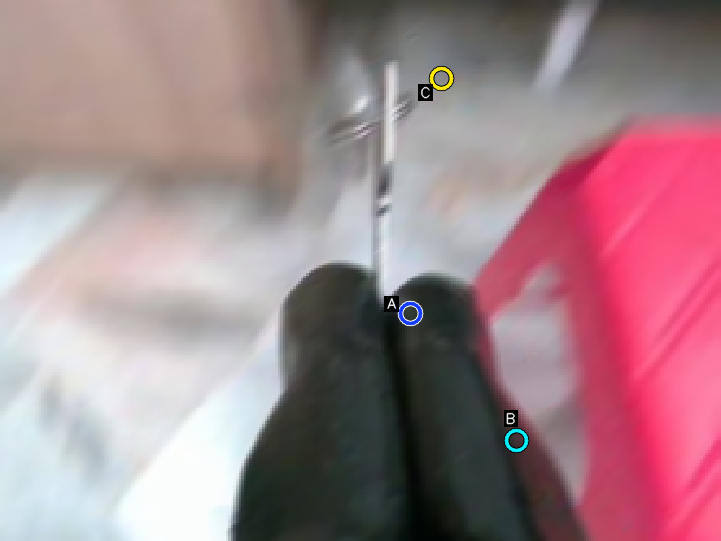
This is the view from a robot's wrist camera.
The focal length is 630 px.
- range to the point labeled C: 37.3 inches
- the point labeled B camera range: 2.5 inches
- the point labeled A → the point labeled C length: 36.1 inches
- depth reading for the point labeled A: 3.4 inches
